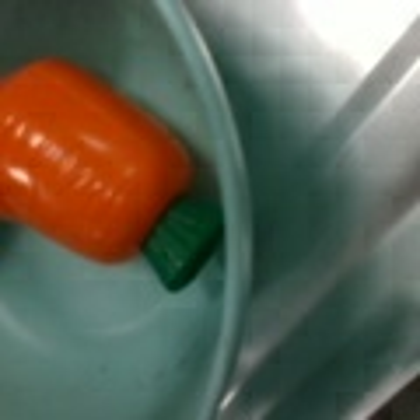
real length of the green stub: 18 millimeters
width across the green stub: 11 millimeters
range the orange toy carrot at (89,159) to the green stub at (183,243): 25 millimeters
